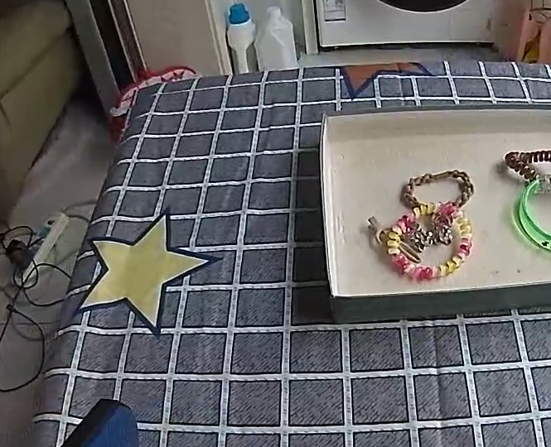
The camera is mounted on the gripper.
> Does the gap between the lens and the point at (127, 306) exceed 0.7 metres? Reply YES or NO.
NO
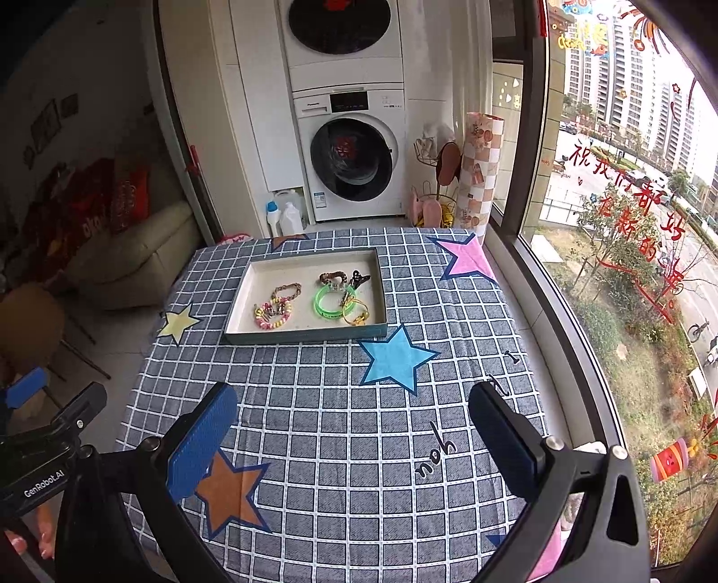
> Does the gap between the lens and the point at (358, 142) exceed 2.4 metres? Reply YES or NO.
NO
